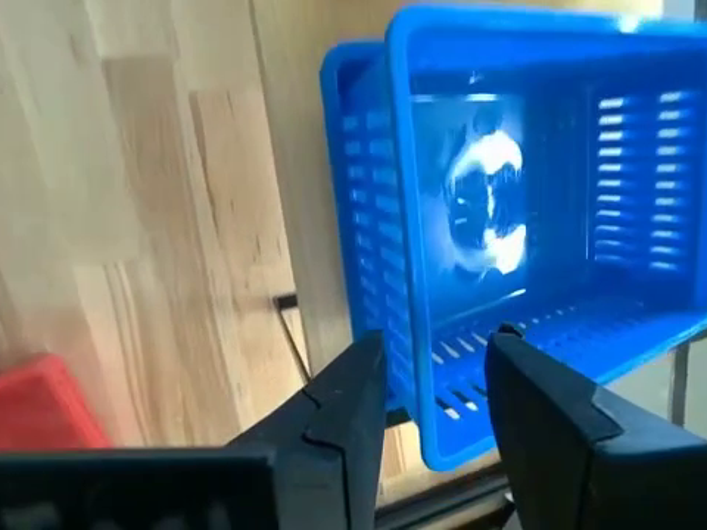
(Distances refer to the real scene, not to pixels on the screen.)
Tell me the distance between the point at (12, 84) and the point at (585, 488). Use a full sentence. The vector from the point at (12, 84) to the point at (585, 488) has a length of 33.8 cm.
What is the depth value of the point at (265, 311)? Use a full sentence. By my estimate, the point at (265, 311) is 36.1 cm from the camera.
Report the depth value at the point at (585, 488). Use a full sentence. The camera is separated from the point at (585, 488) by 6.0 cm.
What's the camera's distance to the point at (139, 193)? Use a full sentence. In this image, the depth of the point at (139, 193) is roughly 31.5 cm.
